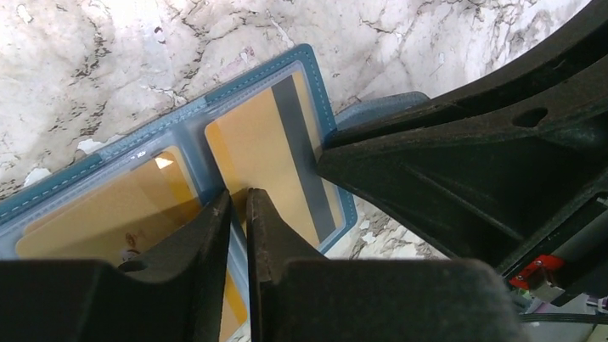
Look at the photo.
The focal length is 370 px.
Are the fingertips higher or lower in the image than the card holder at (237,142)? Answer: The fingertips are lower in the image.
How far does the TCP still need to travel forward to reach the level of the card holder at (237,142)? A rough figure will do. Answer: 0.02 m from the fingertips.
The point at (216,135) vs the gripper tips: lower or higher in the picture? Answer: In the picture, the point at (216,135) appears higher than the gripper tips.
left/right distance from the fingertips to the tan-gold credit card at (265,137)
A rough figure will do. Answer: Approximately 0.01 m right.
